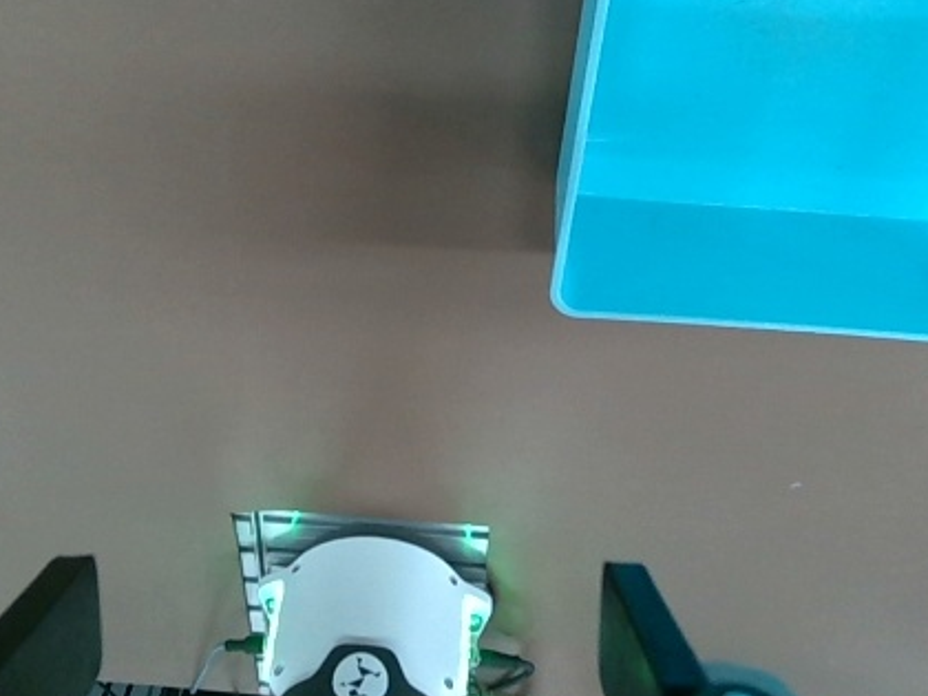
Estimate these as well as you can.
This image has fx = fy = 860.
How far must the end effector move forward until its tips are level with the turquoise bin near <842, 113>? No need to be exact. approximately 11 inches
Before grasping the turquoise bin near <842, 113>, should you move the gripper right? yes
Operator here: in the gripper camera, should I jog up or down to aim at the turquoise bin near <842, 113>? up
